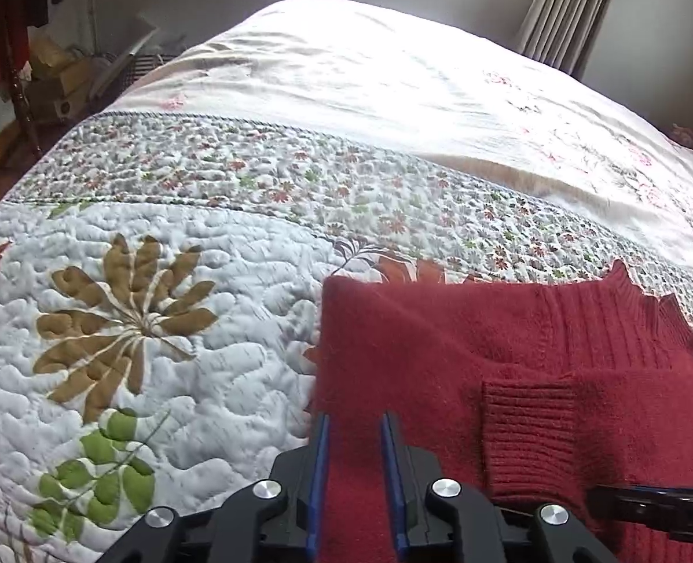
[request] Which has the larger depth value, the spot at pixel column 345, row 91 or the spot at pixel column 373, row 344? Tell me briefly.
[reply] The spot at pixel column 345, row 91 is more distant.
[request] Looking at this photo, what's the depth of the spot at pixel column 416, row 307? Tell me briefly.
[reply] Maybe 229 mm.
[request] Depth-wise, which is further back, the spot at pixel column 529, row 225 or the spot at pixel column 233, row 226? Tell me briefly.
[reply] The spot at pixel column 529, row 225 is more distant.
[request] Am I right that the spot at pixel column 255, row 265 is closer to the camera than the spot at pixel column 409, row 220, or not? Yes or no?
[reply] yes
